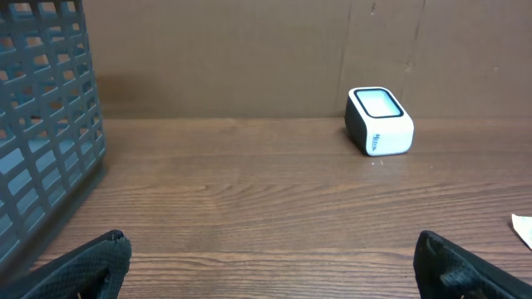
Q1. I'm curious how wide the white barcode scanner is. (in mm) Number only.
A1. 119

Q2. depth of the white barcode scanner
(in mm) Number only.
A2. 457

